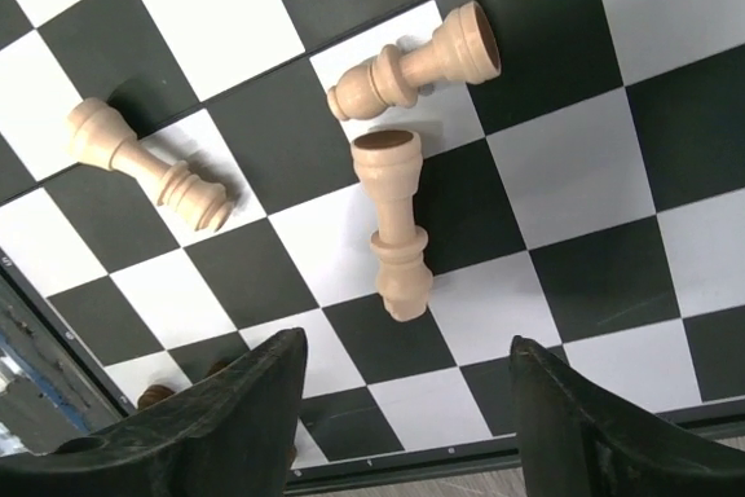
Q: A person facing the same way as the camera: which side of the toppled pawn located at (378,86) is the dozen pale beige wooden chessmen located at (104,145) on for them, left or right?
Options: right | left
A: left
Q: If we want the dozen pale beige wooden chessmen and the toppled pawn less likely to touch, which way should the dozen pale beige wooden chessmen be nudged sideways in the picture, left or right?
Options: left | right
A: left
